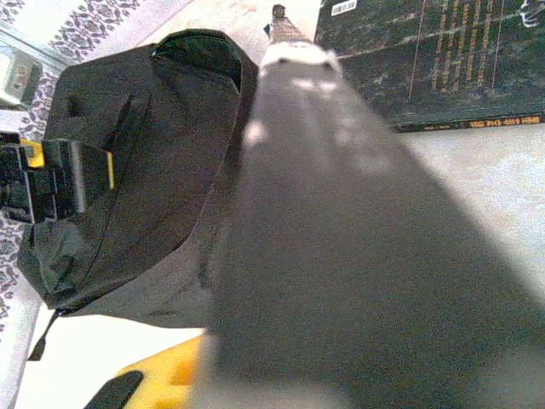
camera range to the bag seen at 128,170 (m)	0.35
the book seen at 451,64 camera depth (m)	0.23
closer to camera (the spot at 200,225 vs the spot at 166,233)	spot at 200,225
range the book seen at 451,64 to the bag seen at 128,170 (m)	0.31
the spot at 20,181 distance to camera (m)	0.25
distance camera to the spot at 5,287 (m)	0.64
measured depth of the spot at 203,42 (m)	0.33
